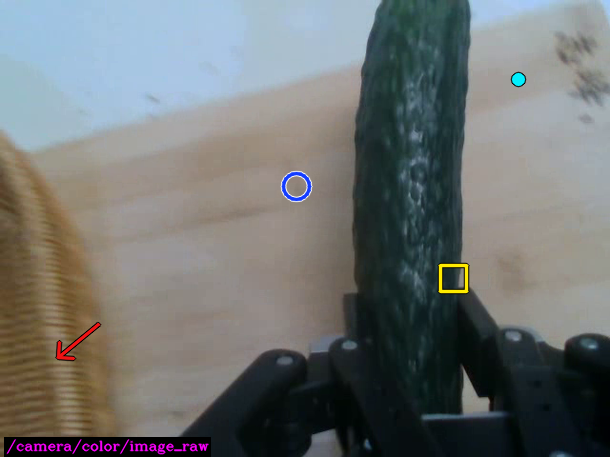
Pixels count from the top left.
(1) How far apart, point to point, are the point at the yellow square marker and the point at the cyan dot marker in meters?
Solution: 0.17
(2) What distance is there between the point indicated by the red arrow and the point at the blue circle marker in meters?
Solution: 0.14
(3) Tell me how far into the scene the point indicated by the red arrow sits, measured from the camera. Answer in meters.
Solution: 0.24
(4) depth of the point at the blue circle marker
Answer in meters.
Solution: 0.31
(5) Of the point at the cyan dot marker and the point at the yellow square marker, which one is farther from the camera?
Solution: point at the cyan dot marker
